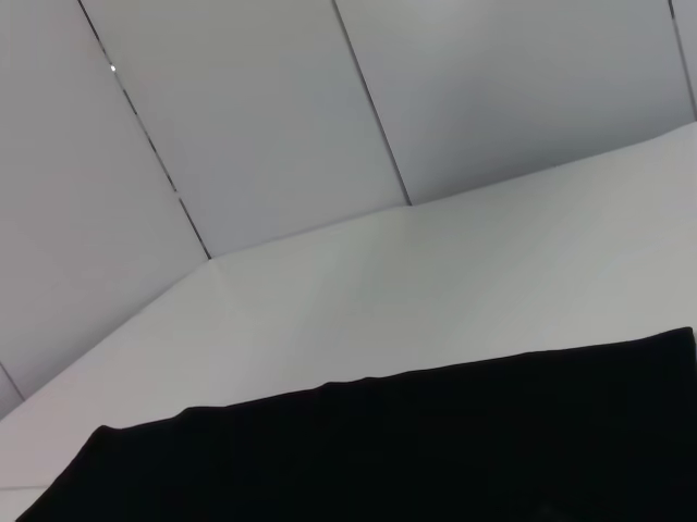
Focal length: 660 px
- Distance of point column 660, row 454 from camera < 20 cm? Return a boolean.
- false
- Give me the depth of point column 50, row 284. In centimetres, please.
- Depth: 96 cm.
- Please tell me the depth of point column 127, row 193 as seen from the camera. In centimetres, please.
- Close to 108 cm.
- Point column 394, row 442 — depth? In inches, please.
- The depth is 17 in.
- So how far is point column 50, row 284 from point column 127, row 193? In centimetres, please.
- It's about 20 cm.
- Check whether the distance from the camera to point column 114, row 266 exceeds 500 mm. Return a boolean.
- true
